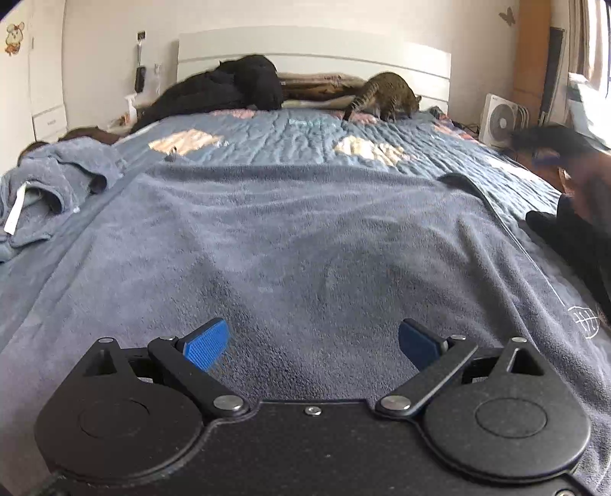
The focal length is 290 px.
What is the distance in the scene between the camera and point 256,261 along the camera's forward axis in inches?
11.56

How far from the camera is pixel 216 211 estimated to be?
378mm

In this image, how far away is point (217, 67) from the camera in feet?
4.113

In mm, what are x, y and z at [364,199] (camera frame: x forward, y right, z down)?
(439, 80, -83)

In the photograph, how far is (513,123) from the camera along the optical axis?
134.5cm

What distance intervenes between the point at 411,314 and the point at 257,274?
0.152 m

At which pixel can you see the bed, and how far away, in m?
(290, 134), 0.823 m

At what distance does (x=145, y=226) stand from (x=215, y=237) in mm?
108

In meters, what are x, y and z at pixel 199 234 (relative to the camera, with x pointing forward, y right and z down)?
(0.322, -0.135, -0.022)

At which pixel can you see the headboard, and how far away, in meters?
(313, 50), 1.323 meters

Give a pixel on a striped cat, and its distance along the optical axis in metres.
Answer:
(384, 95), 1.201 metres

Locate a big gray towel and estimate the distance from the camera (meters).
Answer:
(306, 244), 0.330 meters

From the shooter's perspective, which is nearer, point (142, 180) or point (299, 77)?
point (142, 180)

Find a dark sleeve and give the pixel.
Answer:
(573, 237)

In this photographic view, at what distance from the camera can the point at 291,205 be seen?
40.5 cm

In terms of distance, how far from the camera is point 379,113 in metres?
1.229

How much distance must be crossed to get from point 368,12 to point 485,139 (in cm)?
104.7

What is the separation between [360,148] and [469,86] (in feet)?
4.517

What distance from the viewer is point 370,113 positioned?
1251mm

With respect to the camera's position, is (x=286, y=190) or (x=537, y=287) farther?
(x=286, y=190)

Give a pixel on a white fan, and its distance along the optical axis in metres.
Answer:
(500, 122), 1.348 metres

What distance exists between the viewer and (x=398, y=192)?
18.82 inches

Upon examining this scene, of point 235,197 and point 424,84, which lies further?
point 424,84
